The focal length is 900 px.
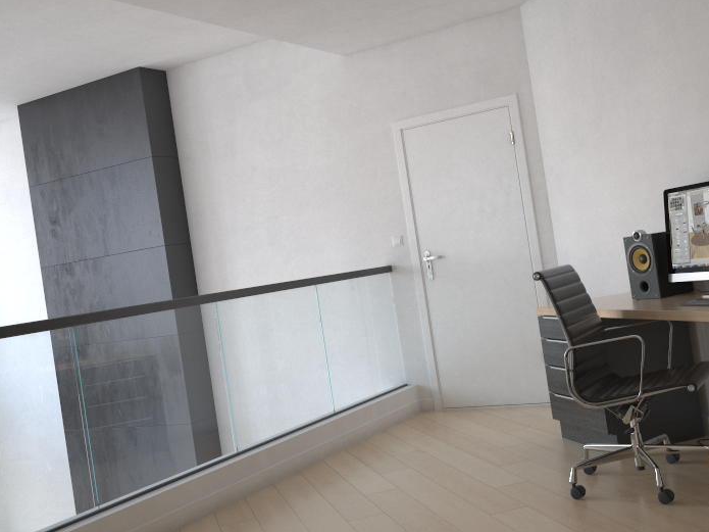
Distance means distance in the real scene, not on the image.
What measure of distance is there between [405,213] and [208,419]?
2.43 m

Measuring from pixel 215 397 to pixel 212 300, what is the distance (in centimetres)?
52

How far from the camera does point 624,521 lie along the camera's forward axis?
3505 millimetres

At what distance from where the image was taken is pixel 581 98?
17.9 feet

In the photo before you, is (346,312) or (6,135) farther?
(6,135)

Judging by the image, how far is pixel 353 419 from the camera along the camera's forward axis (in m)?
5.87

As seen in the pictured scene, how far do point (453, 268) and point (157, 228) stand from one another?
2538 mm

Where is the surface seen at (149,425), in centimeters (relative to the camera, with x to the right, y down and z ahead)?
(-100, 78, 446)

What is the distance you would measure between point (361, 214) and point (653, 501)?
11.8 feet

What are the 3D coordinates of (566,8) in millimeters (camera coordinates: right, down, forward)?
(1292, -1565, 5463)

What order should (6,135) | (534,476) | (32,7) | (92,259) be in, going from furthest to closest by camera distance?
(6,135) > (92,259) > (32,7) > (534,476)

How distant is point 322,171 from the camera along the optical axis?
6958 millimetres

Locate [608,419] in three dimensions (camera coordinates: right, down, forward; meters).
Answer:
(1.27, 0.77, 4.51)

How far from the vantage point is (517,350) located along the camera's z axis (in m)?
6.25

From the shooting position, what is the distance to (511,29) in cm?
610

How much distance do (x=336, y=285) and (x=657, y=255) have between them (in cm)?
228

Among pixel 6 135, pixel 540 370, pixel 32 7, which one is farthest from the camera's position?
pixel 6 135

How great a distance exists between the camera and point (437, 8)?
582cm

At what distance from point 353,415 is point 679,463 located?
7.43 feet

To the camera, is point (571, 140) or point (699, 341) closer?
point (699, 341)

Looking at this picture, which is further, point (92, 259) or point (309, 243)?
point (92, 259)

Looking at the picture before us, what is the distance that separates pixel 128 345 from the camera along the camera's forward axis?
4.41m

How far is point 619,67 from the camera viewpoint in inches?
197
